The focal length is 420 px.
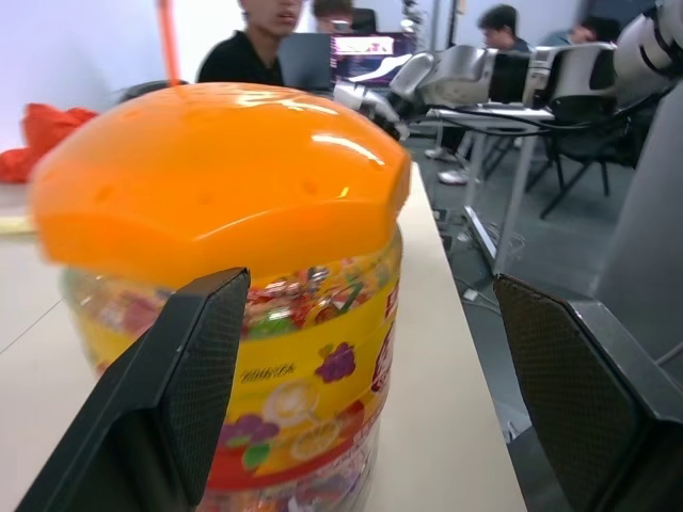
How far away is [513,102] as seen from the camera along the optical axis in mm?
467

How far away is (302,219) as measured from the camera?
112 mm

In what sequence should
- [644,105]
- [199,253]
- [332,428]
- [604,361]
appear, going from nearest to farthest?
[604,361], [199,253], [332,428], [644,105]

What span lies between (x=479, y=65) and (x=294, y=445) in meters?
0.43

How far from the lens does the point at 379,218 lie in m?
0.12

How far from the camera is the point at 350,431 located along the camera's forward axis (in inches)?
6.21

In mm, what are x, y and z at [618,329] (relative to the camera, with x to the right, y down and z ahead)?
(46, 12, 69)

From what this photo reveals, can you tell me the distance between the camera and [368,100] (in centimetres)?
46.6

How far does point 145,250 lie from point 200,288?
2.9 cm

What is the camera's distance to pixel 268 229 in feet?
0.36

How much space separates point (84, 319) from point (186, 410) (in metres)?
0.08

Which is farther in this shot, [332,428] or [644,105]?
[644,105]

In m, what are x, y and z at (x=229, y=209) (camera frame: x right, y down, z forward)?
(-0.028, -0.012, 0.106)

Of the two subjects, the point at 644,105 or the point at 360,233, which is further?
the point at 644,105

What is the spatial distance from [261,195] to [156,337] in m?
0.05

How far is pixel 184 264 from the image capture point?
10.2 centimetres

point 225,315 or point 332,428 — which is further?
point 332,428

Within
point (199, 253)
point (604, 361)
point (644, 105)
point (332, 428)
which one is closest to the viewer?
point (604, 361)

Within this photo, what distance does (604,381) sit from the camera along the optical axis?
0.06 meters

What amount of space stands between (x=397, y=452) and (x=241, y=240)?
8.59 inches

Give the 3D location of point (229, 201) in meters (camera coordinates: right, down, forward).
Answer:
(-0.028, -0.015, 0.107)

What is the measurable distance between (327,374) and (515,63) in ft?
1.40

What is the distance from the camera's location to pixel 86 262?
10.8 centimetres
